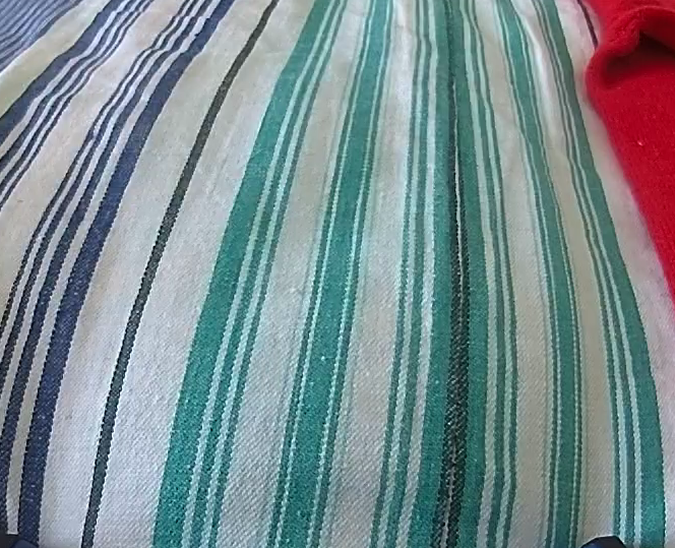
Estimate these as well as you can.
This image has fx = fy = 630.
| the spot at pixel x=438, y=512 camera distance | 9 cm |
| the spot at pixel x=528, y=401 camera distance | 10 cm |
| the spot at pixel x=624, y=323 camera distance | 12 cm |
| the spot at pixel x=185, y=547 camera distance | 8 cm |
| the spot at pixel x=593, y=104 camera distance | 18 cm |
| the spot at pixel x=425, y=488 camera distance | 9 cm |
